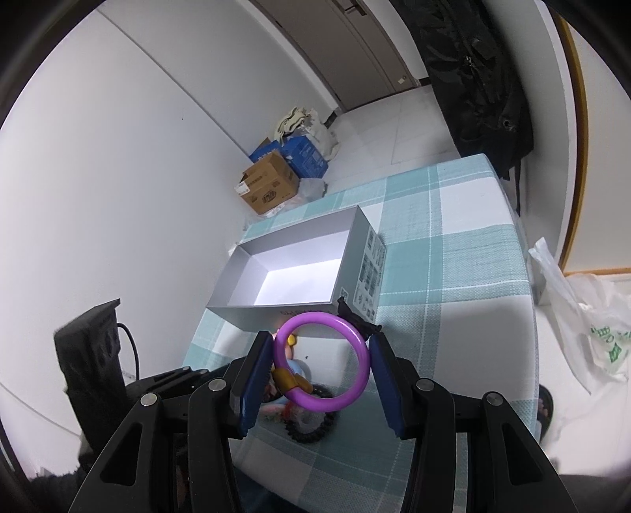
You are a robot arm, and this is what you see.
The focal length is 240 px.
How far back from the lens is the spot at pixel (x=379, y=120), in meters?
That's 1.555 m.
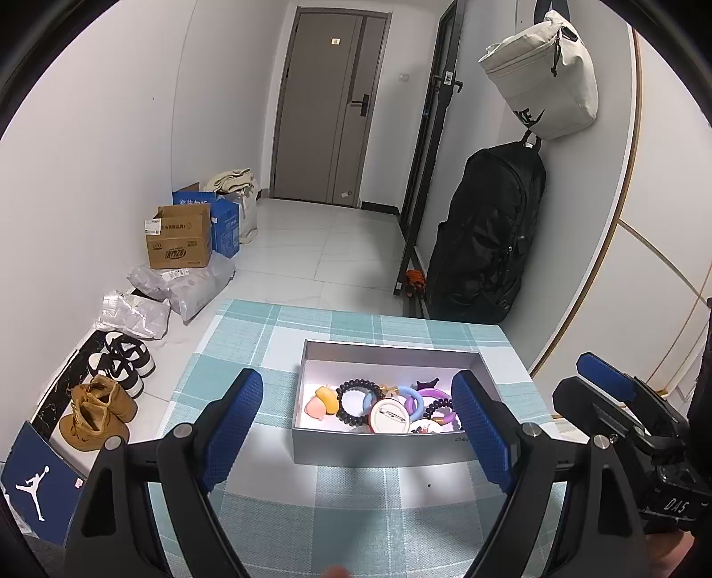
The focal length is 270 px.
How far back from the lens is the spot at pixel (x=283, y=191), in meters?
That's 2.366 m.
